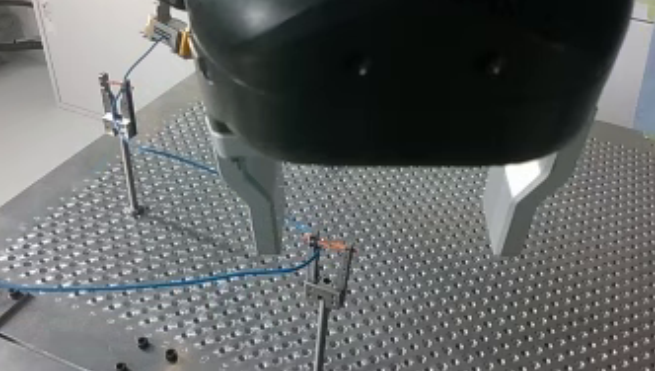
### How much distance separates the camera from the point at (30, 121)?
about 82.3in

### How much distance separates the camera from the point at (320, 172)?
about 31.0in

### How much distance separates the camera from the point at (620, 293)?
about 25.6in

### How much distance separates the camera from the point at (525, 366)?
about 22.0in

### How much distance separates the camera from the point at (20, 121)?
about 82.1in

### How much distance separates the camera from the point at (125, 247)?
about 25.6in

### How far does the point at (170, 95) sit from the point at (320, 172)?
about 11.4in

